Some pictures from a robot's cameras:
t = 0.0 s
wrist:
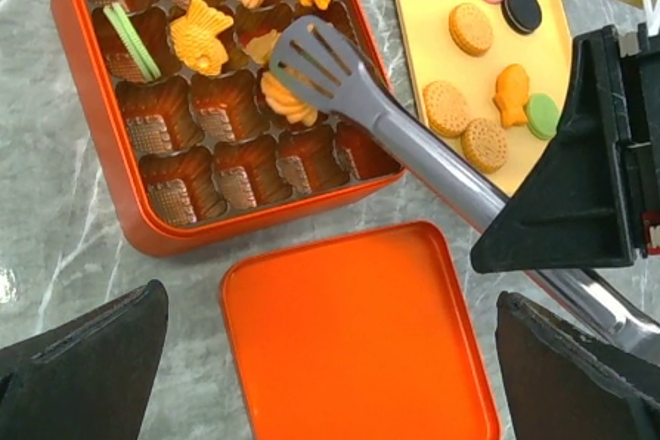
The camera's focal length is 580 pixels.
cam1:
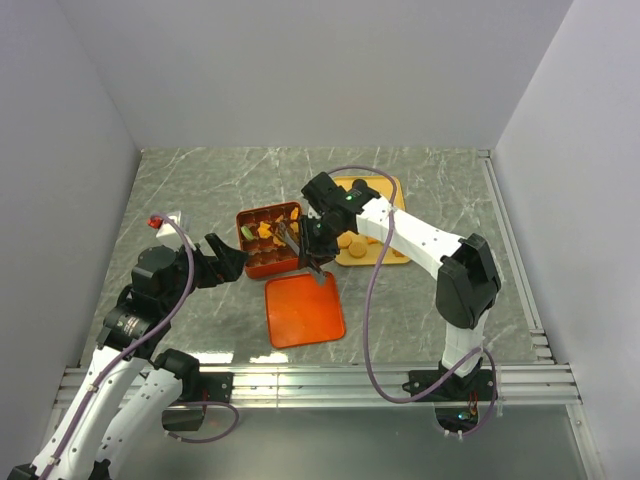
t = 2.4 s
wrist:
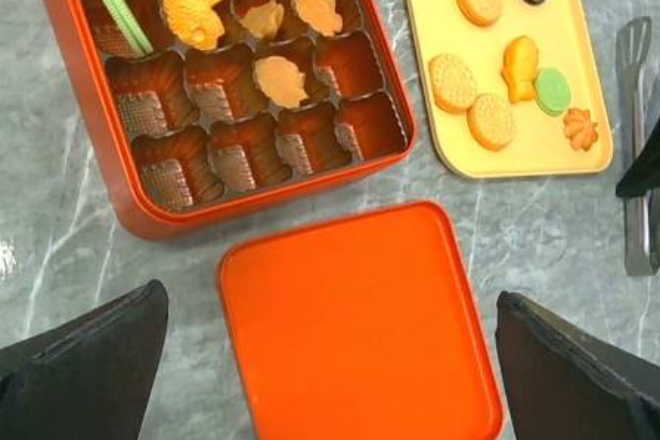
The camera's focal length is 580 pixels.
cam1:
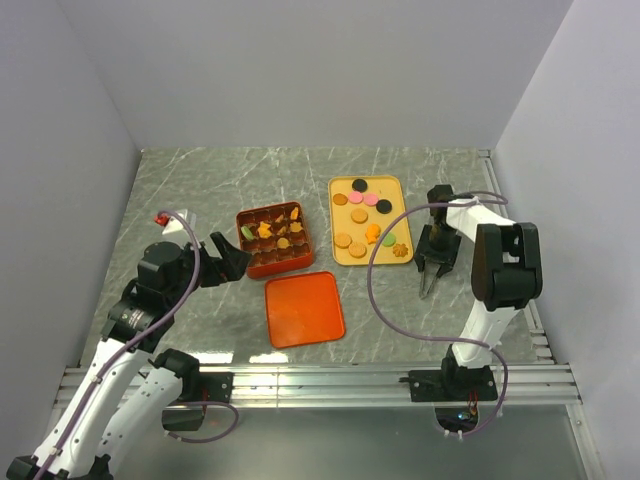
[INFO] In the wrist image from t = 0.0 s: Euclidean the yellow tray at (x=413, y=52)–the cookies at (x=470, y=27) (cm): 7.0
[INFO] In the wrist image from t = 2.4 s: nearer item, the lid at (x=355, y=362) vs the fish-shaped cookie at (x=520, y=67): lid
